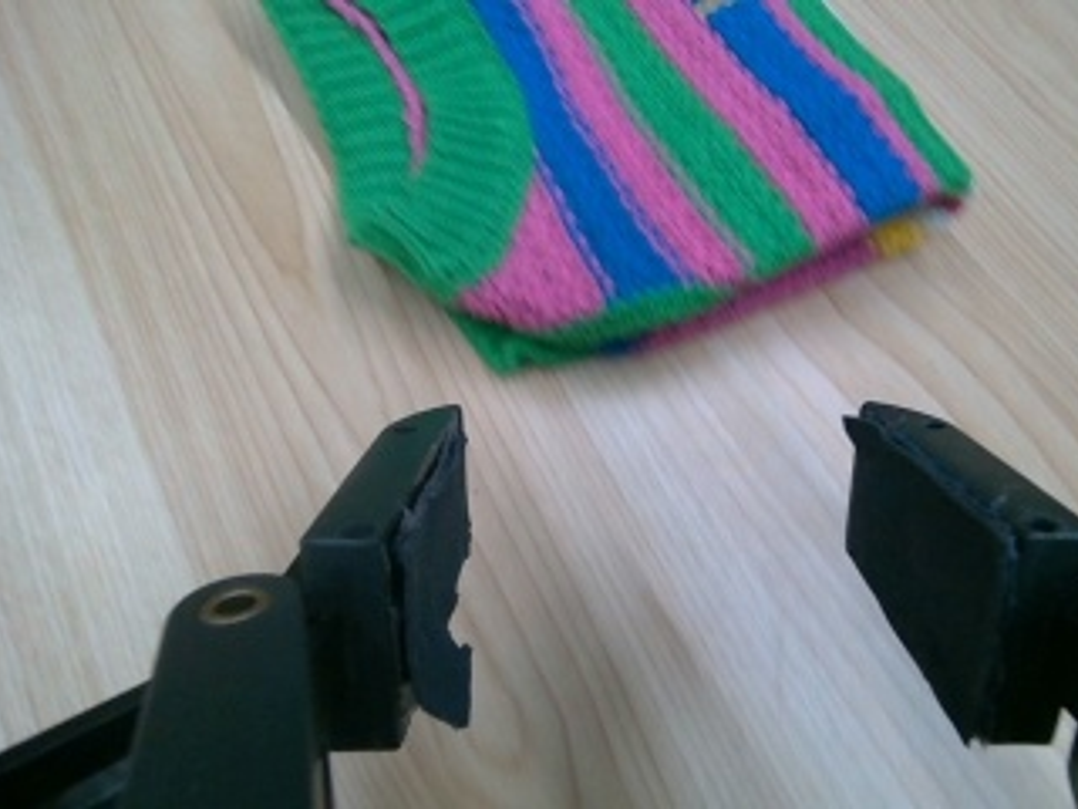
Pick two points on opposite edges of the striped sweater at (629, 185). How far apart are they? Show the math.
Physical size ≈ 13.8 cm
Opposite edges: (341, 185), (968, 185)
Size in pixels = 968 - 341 = 627 px
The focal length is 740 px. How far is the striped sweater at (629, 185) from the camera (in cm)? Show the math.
Distance from the camera = focal length * physical size / size in pixels = 740 * 13.8 / 627 = 16.3 cm
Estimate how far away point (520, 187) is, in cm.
15.6
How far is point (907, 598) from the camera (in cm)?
8.7
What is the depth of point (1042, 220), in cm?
19.9
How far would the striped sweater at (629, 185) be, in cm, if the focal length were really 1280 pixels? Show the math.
Distance from the camera = focal length * physical size / size in pixels = 1280 * 13.8 / 627 = 28.2 cm
